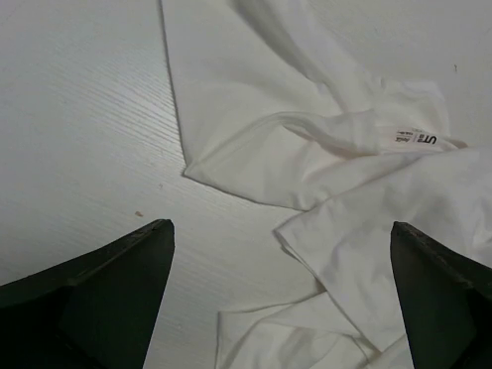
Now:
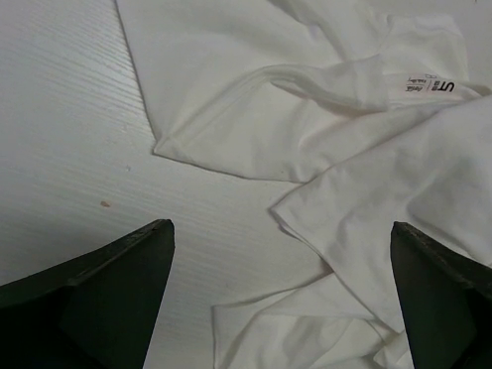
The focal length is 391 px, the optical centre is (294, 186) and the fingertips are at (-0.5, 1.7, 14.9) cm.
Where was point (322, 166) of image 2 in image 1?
[322, 197]
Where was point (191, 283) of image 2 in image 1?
[202, 289]
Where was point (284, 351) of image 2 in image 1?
[278, 358]
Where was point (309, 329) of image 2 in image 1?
[302, 340]
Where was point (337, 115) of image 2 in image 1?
[336, 156]
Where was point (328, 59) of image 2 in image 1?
[331, 110]
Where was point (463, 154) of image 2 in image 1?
[440, 193]
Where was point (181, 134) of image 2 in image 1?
[207, 161]
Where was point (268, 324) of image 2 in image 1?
[266, 332]
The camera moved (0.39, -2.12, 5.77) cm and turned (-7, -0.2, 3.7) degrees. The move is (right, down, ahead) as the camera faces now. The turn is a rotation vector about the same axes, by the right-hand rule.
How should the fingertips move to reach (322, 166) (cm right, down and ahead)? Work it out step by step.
Same point in image 1: (322, 197)
Lens distortion: small
With the camera's turn undone = (322, 197) rotated by (7, 0.2, -3.7) degrees = (323, 147)
Parallax in y = 147 - 166 = -19 px
Pixels from centre = 147 - 186 = -39 px
Depth = (focal length × move down - pixels from centre × move ahead) / parallax = (391 × (-2.12) - (-39) × 5.77) / (-19) = (-828.92 - (-225.03)) / (-19) = -603.89 / (-19) = 31.8 cm
Right of the camera = (x - centre x) × depth / focal length = (322 - 294) × 31.8 / 391 = 2.3 cm
Down from the camera = (y - centre y) × depth / focal length = (166 - 186) × 31.8 / 391 = -1.6 cm
From the fingertips = (right, down, depth) - fingertips = (2.3, -1.6, 31.8) - (-0.5, 1.7, 14.9) = (2.8, -3.3, 16.9) cm
Between the fingers? no
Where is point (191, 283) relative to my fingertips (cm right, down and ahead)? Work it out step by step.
Same point in image 1: (202, 289)
Lens distortion: small
With the camera's turn undone = (202, 289) rotated by (7, 0.2, -3.7) degrees = (211, 245)
Parallax in y = 245 - 283 = -38 px
Pixels from centre = 245 - 186 = 59 px
Depth = (focal length × move down - pixels from centre × move ahead) / parallax = (391 × (-2.12) - 59 × 5.77) / (-38) = (-828.92 - 340.43) / (-38) = -1169.35 / (-38) = 30.8 cm
Right of the camera = (x - centre x) × depth / focal length = (191 - 294) × 30.8 / 391 = -8.1 cm
Down from the camera = (y - centre y) × depth / focal length = (283 - 186) × 30.8 / 391 = 7.6 cm
From the fingertips = (right, down, depth) - fingertips = (-8.1, 7.6, 30.8) - (-0.5, 1.7, 14.9) = (-7.6, 5.9, 15.9) cm
Between the fingers? no
